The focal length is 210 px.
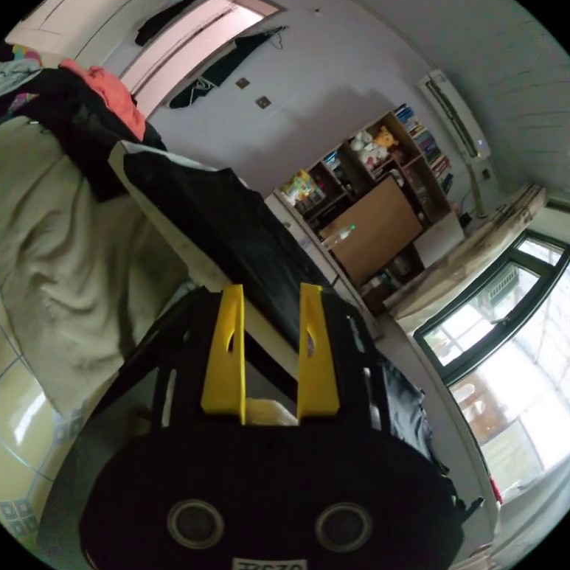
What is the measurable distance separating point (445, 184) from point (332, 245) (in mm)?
1373

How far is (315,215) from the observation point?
175.9 centimetres

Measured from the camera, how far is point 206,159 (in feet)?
5.675

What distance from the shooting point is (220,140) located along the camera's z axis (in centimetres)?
164.9

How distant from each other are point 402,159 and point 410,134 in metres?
0.254

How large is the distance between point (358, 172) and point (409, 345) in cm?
154.5

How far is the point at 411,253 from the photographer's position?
1788mm

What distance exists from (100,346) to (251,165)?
6.425 ft

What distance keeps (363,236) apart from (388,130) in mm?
1078

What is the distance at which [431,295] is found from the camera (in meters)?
1.452

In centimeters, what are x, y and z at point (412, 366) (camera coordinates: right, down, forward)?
(97.6, 62.1, 134.6)

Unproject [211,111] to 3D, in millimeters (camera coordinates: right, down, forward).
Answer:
(-702, -1679, 1510)

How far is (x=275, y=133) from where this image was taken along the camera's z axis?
5.298 ft

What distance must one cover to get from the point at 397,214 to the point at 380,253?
374mm

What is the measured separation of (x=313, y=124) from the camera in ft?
5.120

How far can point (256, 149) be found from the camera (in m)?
1.688

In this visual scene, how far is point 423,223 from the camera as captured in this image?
1.666 meters

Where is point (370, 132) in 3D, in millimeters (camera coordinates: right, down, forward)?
(776, -1363, 1467)
